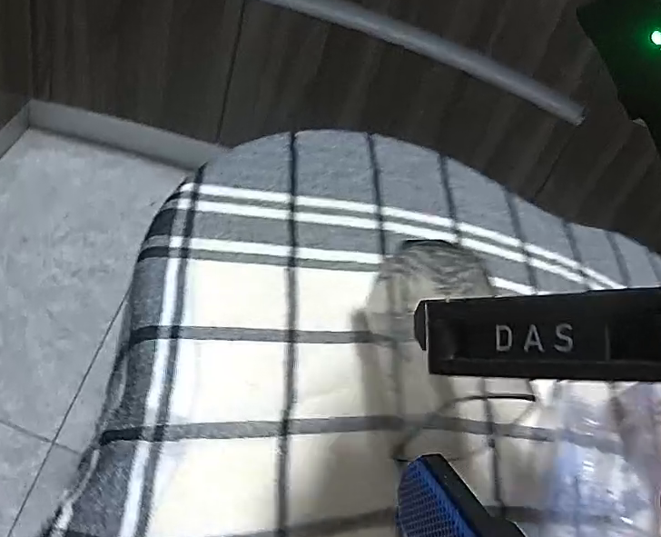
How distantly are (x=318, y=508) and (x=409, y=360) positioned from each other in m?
0.10

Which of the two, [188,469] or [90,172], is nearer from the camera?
[188,469]

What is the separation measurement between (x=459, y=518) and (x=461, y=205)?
14.07 inches

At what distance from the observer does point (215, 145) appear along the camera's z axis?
101.9 centimetres

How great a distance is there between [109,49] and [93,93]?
108 millimetres

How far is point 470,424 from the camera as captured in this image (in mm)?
292

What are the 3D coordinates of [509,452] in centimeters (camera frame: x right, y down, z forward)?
(10.5, 9.8, 29.1)

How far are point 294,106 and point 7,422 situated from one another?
689 mm

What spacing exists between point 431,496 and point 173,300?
8.18 inches

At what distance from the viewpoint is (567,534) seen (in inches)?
10.52

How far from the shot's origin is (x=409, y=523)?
109 mm

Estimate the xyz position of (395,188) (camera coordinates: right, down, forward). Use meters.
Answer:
(0.050, -0.058, 0.412)

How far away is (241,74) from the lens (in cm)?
90.8

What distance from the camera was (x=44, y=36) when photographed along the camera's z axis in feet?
2.85

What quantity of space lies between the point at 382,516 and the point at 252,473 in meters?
0.06

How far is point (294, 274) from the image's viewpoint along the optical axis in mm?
320

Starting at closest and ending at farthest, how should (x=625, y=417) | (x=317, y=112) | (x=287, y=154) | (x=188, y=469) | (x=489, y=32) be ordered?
(x=188, y=469)
(x=625, y=417)
(x=287, y=154)
(x=489, y=32)
(x=317, y=112)

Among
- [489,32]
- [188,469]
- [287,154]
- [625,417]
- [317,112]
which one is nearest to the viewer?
[188,469]

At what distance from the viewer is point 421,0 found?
0.79m

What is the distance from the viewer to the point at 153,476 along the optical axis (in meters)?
0.21

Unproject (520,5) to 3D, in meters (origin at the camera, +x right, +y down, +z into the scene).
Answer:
(0.320, -0.397, 0.769)

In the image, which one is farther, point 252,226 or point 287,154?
point 287,154

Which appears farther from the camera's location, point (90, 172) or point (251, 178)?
point (90, 172)
